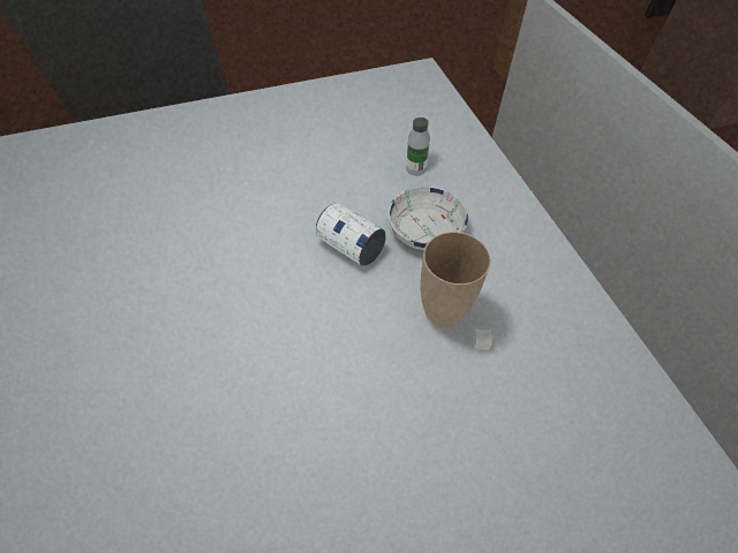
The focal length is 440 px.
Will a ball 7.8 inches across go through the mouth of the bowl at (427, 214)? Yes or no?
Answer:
No.
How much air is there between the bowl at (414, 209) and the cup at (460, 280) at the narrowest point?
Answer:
2.4 inches.
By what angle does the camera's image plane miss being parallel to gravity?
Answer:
55 degrees.
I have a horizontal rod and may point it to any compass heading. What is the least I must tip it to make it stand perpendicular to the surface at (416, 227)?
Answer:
90 degrees.
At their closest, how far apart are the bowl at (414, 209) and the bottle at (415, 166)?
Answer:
3.2 inches.
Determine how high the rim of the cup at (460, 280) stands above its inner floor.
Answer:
5.5 inches.
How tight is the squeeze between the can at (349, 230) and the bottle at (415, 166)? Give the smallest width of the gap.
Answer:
7.5 inches.
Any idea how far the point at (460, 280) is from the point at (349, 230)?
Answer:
8.0 inches.
